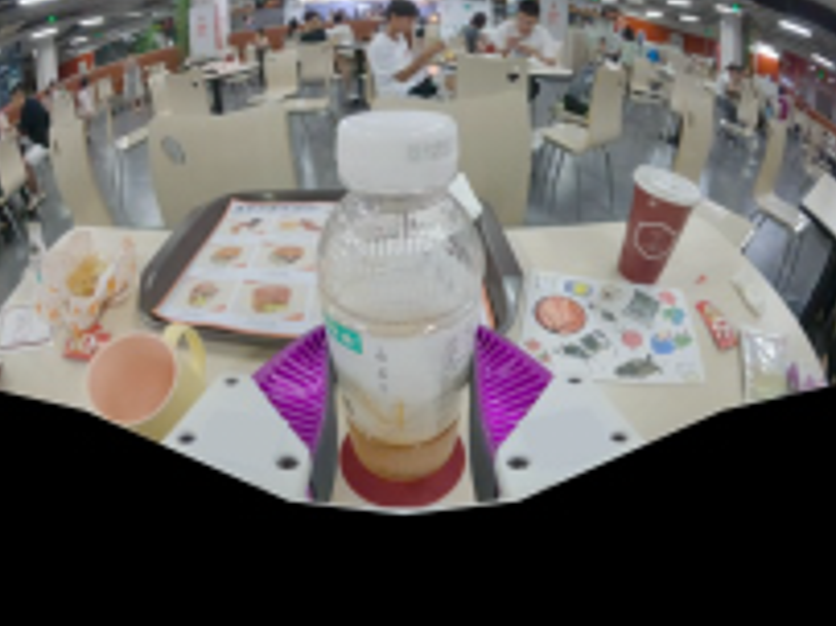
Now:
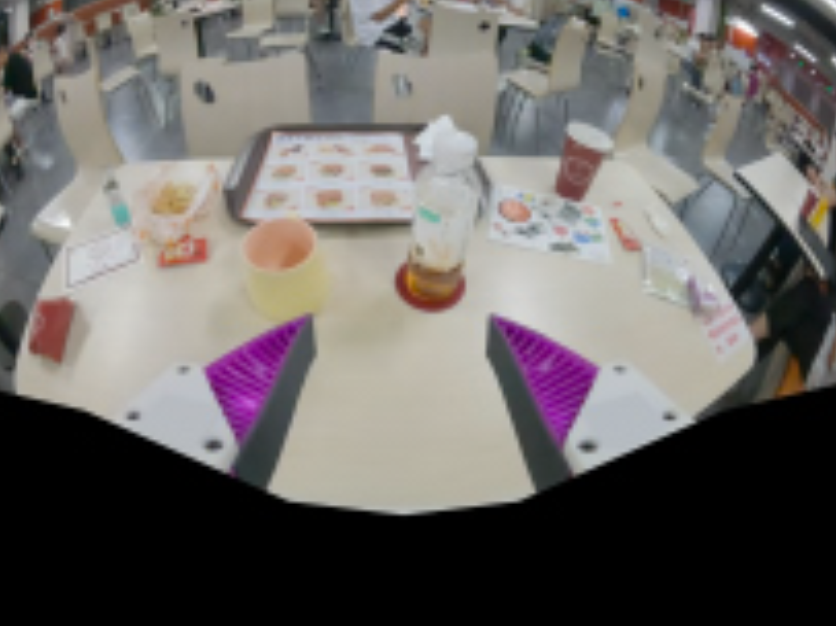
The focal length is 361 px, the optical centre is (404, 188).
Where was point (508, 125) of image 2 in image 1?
[546, 188]
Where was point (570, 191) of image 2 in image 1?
[640, 271]
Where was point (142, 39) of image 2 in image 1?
[161, 98]
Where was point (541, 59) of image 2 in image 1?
[578, 112]
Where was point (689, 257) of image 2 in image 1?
[786, 333]
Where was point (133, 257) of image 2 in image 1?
[48, 337]
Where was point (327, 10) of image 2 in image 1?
[355, 75]
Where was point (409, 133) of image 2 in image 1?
hidden
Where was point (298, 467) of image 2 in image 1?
out of view
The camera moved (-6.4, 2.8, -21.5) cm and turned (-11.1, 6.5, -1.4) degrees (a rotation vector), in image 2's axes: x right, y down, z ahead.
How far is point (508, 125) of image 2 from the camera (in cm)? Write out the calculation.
In image 1: (546, 188)
Lens distortion: too large to triangulate
Depth ≈ 282.9 cm
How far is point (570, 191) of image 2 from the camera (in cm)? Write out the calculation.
In image 1: (640, 271)
Lens distortion: too large to triangulate
Depth ≈ 61.0 cm
